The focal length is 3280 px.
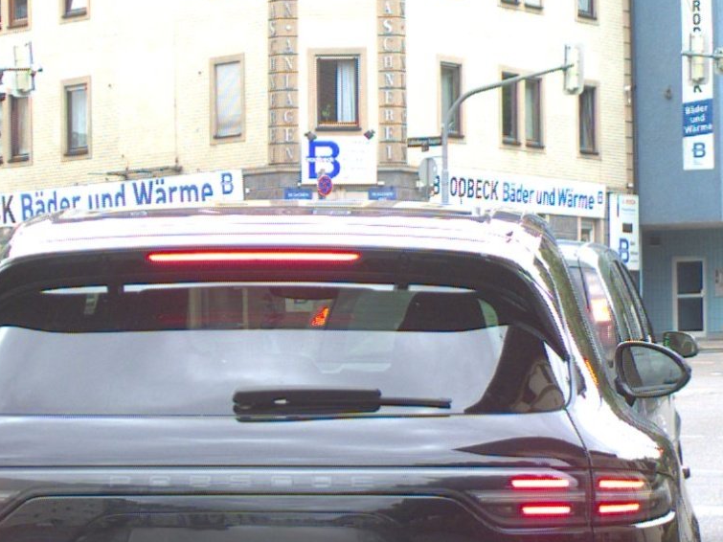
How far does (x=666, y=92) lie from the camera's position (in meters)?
80.0

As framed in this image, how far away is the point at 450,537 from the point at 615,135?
237 ft

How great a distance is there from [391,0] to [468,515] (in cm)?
6404

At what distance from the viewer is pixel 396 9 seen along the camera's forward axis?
70.3 meters

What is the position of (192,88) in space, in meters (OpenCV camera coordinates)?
(-3.78, -4.04, 73.36)

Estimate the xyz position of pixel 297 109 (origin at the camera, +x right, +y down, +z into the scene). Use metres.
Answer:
(-1.38, -3.44, 70.48)

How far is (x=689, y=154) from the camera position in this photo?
79.7m

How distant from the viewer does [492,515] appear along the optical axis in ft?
21.4

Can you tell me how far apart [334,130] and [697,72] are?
13.1m

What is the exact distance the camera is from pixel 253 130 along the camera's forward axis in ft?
235

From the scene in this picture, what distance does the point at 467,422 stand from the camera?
21.7ft

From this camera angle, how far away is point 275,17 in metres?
71.0

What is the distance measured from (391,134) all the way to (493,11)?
4568 millimetres

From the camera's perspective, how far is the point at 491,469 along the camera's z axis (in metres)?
6.60

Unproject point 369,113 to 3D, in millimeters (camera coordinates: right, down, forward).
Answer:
(170, -3352, 70442)

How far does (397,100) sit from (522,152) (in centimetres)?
479

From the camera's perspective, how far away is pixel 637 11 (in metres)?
79.0
